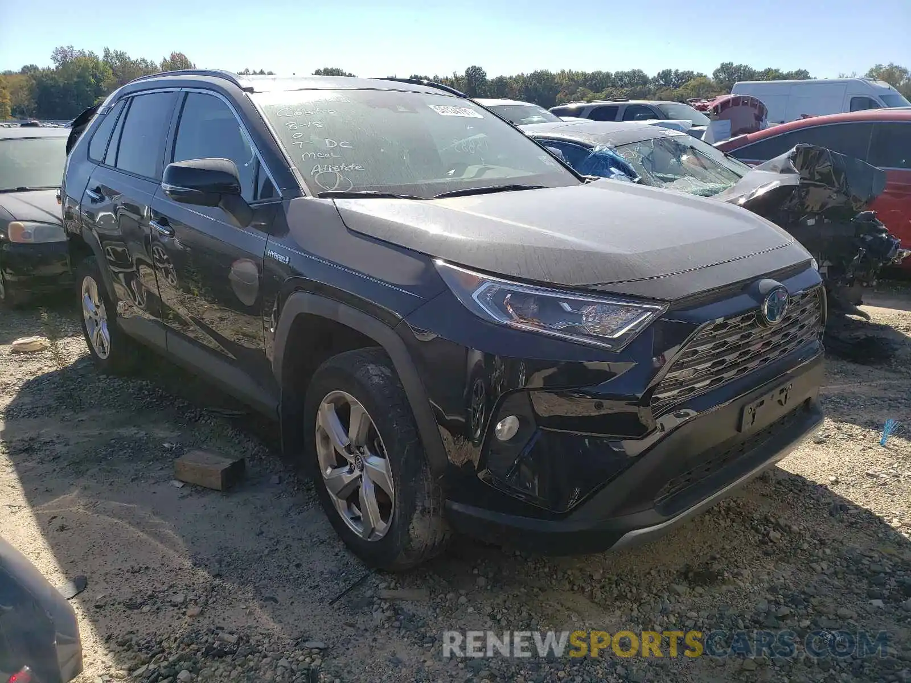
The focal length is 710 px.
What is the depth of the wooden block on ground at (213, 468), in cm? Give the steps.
Edge pixels: (174, 462), (243, 475)
Physical size ≈ 33.9 cm
Size in pixels = √((243 - 174)² + (475 - 462)²) = 70 px
Depth = focal length · physical size / size in pixels = 710 · 33.9 / 70 = 343.8 cm
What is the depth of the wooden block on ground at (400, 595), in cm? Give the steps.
Edge pixels: (378, 594), (429, 594)
Physical size ≈ 19.0 cm
Size in pixels = 429 - 378 = 51 px
Depth = focal length · physical size / size in pixels = 710 · 19.0 / 51 = 264.5 cm
